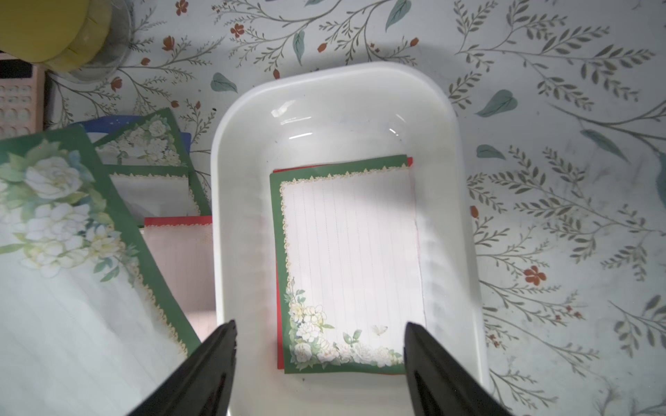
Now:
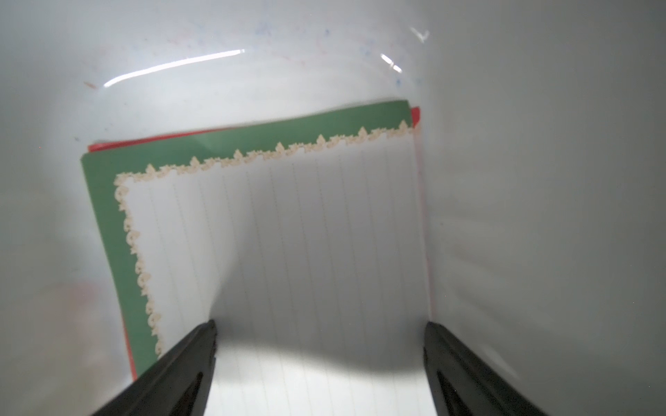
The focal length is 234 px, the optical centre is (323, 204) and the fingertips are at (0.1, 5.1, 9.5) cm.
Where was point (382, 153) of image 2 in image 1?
[393, 177]
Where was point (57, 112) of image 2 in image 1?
[263, 155]
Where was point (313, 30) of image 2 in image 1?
[362, 120]
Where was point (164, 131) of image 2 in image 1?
[301, 164]
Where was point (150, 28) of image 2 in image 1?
[299, 120]
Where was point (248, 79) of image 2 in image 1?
[335, 142]
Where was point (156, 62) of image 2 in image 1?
[300, 133]
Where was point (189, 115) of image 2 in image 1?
[311, 158]
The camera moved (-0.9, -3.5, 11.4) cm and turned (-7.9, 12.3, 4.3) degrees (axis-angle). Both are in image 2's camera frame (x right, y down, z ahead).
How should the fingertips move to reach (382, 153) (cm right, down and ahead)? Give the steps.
Same point in image 1: (393, 177)
Lens distortion: small
Corrected for the turn = (393, 177) rotated by (7.9, -12.3, -4.3) degrees = (339, 142)
Shift in x = 339 - 382 = -43 px
Pixels from centre = 339 - 323 = 16 px
Depth = (focal length × move right - pixels from centre × move ahead) / shift = (234 × (-0.9) - 16 × 11.4) / (-43) = (-210.6 - 182.4) / (-43) = -393 / (-43) = 9.1 cm
Right of the camera ≈ 2.3 cm
Down from the camera ≈ -1.8 cm
Offset = (right, down, depth) - fingertips = (2.3, -1.8, 9.1) - (0.1, 5.1, 9.5) = (2.2, -6.9, -0.4) cm
If I closed now, would that point be between the fingertips? no
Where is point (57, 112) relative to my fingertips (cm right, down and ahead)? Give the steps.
Same point in image 1: (263, 155)
Lens distortion: small
Corrected for the turn = (263, 155) rotated by (7.9, -12.3, -4.3) degrees = (196, 121)
Shift in x = 196 - 57 = 139 px
Pixels from centre = 196 - 323 = -127 px
Depth = (focal length × move right - pixels from centre × move ahead) / shift = (234 × (-0.9) - (-127) × 11.4) / 139 = (-210.6 - (-1447.8)) / 139 = 1237.2 / 139 = 8.9 cm
Right of the camera ≈ -10.2 cm
Down from the camera ≈ -3.3 cm
Offset = (right, down, depth) - fingertips = (-10.2, -3.3, 8.9) - (0.1, 5.1, 9.5) = (-10.3, -8.4, -0.6) cm
If I closed now, would that point be between the fingertips? no
